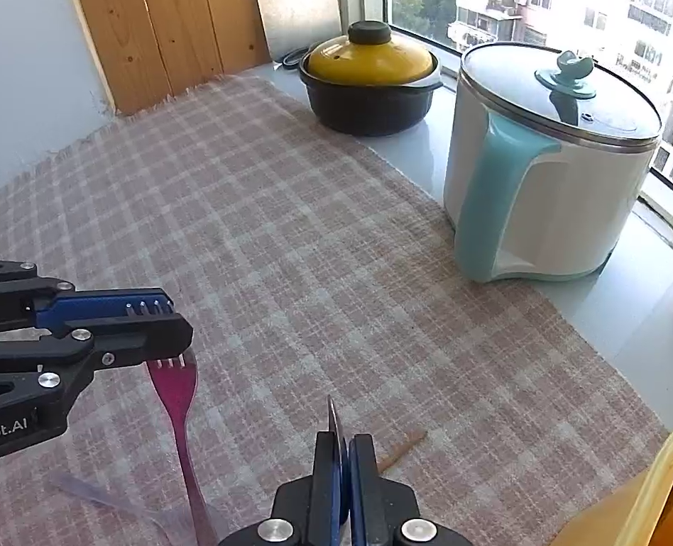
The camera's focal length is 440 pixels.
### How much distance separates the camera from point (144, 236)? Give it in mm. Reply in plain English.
Roughly 415 mm.

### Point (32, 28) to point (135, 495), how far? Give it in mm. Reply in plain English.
About 623 mm.

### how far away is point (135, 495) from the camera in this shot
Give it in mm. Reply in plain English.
It's about 249 mm away.

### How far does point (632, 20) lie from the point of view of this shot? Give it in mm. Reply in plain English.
Point (632, 20) sits about 348 mm away.

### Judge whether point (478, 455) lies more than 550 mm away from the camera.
no

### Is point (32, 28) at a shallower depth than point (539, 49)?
no

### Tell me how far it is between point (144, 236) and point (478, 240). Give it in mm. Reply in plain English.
Roughly 318 mm.

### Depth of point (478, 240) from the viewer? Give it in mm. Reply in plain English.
Its depth is about 284 mm.

